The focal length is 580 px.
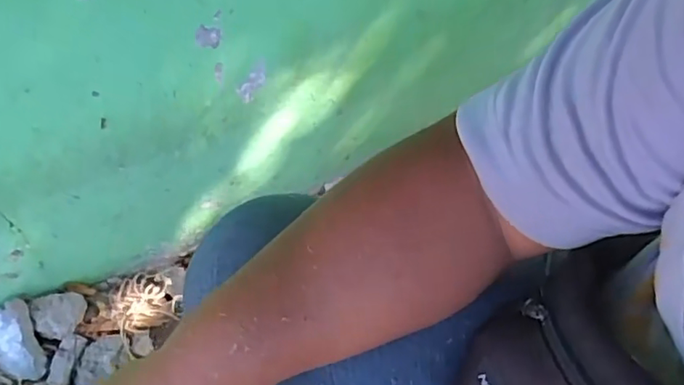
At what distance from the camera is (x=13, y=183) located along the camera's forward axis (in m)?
0.67

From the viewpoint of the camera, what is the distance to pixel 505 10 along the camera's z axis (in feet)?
2.69

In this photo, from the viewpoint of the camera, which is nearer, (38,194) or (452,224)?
(452,224)

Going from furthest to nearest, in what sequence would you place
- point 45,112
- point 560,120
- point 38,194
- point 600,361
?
1. point 38,194
2. point 45,112
3. point 560,120
4. point 600,361

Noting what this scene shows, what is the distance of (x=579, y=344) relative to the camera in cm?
27.2

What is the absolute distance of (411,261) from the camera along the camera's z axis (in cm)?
32.9

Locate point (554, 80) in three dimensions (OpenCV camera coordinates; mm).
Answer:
(112, -59, 304)

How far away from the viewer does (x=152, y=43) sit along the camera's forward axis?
60.5 centimetres

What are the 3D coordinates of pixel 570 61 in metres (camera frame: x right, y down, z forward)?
(0.118, -0.068, 0.299)

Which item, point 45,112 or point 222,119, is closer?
point 45,112

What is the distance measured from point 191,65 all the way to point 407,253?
0.42 metres

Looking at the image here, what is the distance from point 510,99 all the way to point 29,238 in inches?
25.66

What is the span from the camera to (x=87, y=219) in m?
0.76

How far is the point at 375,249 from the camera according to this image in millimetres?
326

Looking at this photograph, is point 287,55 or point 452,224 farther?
point 287,55

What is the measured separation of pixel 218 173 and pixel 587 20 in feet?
1.93

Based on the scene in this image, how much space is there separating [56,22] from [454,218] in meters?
0.44

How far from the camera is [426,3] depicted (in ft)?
2.50

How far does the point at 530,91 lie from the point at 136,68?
451 millimetres

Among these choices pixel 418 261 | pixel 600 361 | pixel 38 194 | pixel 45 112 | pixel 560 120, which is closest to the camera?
pixel 600 361

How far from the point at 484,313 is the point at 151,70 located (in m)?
0.44

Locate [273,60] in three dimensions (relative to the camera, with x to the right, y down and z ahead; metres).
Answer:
(-0.085, -0.163, 0.716)

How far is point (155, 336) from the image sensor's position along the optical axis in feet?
2.77
